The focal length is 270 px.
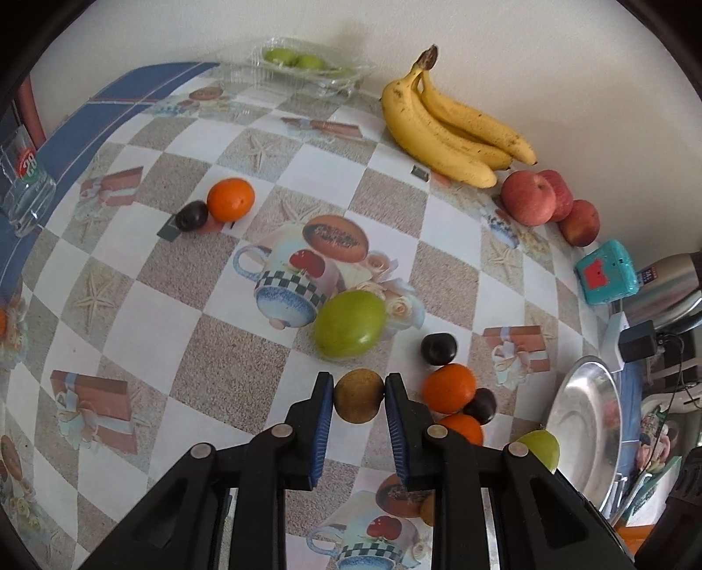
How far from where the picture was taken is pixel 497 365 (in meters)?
0.210

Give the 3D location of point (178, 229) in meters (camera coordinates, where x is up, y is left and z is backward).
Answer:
(0.062, 0.140, -0.172)

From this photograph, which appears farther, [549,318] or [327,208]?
[549,318]

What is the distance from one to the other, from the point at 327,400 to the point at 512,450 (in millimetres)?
76

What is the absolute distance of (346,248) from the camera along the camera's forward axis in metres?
0.206

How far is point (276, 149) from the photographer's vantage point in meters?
0.218

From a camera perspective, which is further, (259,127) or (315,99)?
(315,99)

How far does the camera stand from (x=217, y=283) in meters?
0.170

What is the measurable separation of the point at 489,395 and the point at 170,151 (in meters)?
0.362

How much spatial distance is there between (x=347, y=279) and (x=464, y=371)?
0.347ft

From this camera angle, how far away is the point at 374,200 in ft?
0.744

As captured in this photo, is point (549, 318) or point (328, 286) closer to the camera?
point (328, 286)

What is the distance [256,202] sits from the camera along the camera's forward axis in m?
0.198

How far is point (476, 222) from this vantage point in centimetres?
25.7

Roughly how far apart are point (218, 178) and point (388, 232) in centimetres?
15.8

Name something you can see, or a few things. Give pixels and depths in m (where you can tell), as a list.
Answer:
- pale wall [526,52]
- glass [24,184]
- patterned tablecloth [175,307]: 0.156 m
- steel flask [671,285]

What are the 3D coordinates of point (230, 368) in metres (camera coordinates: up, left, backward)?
(-0.038, 0.080, -0.156)

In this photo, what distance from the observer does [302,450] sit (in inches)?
2.96
